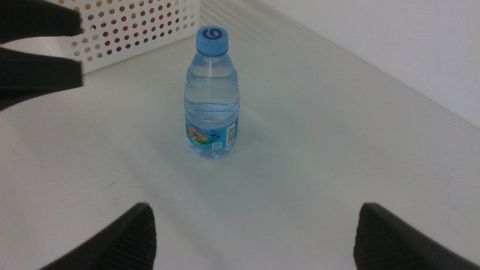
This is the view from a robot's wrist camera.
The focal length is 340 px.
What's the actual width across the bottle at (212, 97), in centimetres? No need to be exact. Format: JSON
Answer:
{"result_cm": 6}
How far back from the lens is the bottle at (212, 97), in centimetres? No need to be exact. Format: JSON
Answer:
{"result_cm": 35}
